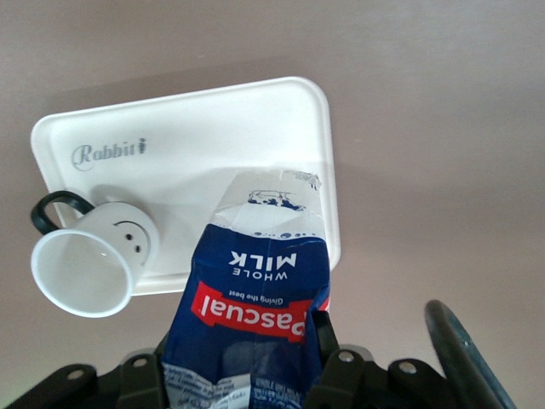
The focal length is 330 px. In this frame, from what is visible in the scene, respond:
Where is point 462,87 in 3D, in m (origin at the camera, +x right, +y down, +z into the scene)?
(0.180, -0.114, 0.313)

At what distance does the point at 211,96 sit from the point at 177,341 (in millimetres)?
251

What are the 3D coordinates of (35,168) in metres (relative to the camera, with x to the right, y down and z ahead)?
(-0.261, -0.041, 0.356)

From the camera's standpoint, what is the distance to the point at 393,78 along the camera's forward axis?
12.32 inches

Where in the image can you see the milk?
(255, 289)

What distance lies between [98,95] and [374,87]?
273 mm

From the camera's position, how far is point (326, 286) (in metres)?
0.153

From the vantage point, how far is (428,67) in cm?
30.8

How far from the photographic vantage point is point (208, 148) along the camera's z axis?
13.28 inches

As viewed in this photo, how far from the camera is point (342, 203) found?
0.360 meters

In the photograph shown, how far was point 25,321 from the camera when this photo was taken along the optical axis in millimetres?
428

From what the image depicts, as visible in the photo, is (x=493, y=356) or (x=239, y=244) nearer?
(x=239, y=244)

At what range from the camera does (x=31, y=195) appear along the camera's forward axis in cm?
36.6

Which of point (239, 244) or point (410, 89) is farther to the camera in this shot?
point (410, 89)

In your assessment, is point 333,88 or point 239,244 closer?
point 239,244

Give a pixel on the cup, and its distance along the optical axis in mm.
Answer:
[94,256], 351 mm

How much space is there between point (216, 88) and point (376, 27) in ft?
0.522

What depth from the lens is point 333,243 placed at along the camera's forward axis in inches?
14.60

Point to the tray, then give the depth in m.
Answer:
[196, 135], 0.333 m

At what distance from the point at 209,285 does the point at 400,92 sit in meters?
0.270
